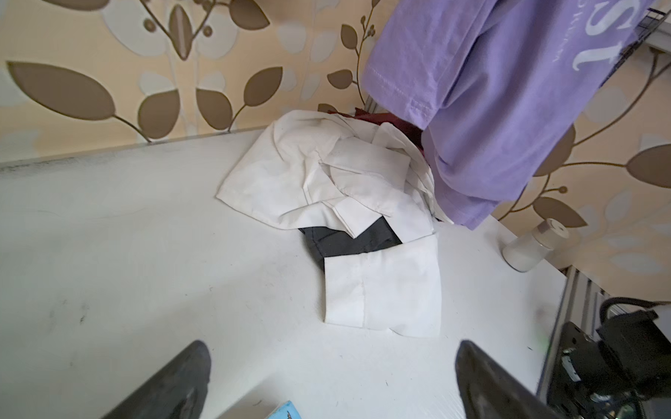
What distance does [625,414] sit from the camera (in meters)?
0.38

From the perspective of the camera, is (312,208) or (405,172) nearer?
(312,208)

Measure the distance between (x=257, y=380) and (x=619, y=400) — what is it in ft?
1.67

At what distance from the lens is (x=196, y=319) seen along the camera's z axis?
0.982 ft

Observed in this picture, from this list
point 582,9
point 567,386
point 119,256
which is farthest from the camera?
point 567,386

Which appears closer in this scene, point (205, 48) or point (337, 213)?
point (337, 213)

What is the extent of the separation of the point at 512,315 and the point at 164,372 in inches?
21.68

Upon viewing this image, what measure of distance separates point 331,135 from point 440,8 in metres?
0.28

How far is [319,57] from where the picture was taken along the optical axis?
63.0 cm

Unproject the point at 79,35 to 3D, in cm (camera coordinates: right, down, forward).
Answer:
(-35.2, -22.3, 34.3)

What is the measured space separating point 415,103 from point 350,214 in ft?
0.63

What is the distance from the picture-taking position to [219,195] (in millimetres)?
424

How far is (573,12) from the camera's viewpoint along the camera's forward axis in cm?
23.3

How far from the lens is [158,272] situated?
1.054 ft

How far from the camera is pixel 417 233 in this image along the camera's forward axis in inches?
16.83

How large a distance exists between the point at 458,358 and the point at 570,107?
1.036ft

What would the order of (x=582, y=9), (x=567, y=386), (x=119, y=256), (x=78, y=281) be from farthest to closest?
(x=567, y=386) > (x=119, y=256) > (x=78, y=281) > (x=582, y=9)

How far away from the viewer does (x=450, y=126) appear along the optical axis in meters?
0.32

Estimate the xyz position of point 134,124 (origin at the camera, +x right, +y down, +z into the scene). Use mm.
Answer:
(-365, -144, 451)

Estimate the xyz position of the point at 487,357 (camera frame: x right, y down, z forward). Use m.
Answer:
(0.050, 0.046, 0.082)

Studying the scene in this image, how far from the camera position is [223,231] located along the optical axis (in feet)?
1.28

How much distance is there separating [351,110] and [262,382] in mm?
760

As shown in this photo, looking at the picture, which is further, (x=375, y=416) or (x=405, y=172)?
(x=405, y=172)
